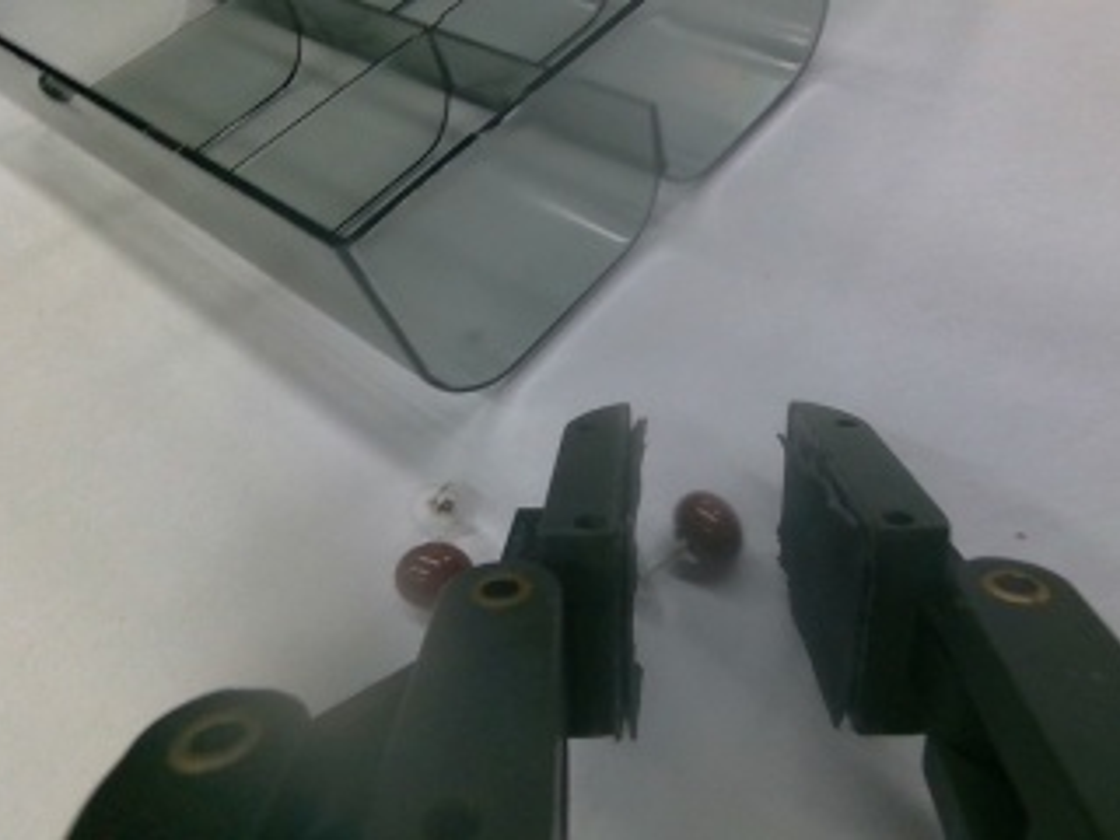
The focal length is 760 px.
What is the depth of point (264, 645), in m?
0.12
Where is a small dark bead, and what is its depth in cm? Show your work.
Location: (708, 526)
Edge pixels: (708, 495), (708, 575)
Apparent size = 575 − 495 = 80 px
Real size ≈ 1.2 cm
Distance from the camera = focal length × real size ÷ apparent size = 760 × 1.2 ÷ 80 = 11.4 cm
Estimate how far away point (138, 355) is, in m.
0.16
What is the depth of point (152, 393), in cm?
14.9
